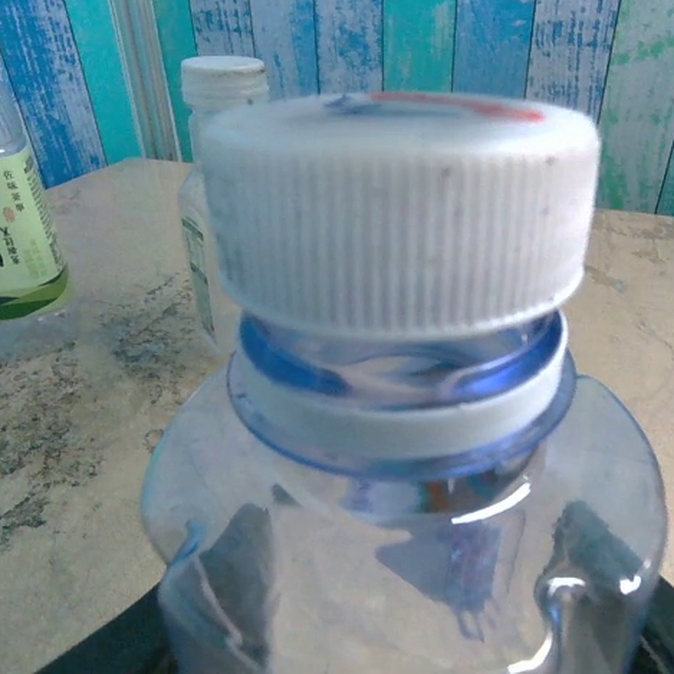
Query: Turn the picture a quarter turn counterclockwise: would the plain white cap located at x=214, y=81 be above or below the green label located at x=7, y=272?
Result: Above.
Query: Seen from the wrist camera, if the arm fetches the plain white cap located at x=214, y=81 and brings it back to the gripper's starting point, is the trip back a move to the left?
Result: No.
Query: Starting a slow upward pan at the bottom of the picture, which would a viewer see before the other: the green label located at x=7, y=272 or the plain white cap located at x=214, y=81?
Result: The green label.
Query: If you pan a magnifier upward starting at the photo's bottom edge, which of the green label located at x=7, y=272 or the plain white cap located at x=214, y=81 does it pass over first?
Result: The green label.
